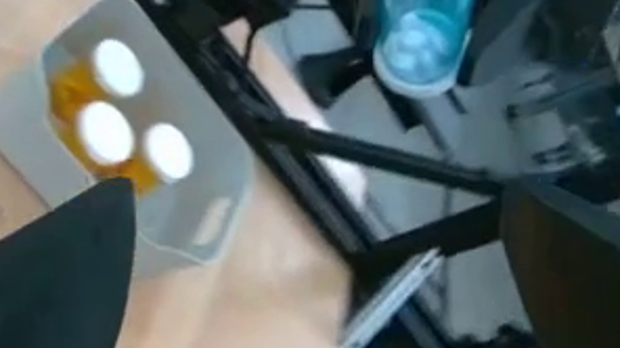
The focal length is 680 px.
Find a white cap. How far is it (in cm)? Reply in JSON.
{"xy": [103, 128], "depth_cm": 46.8}
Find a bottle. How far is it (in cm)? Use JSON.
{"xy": [160, 166], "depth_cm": 50.3}
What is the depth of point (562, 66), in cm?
23.0
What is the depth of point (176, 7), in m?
0.687
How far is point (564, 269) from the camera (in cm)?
8.8
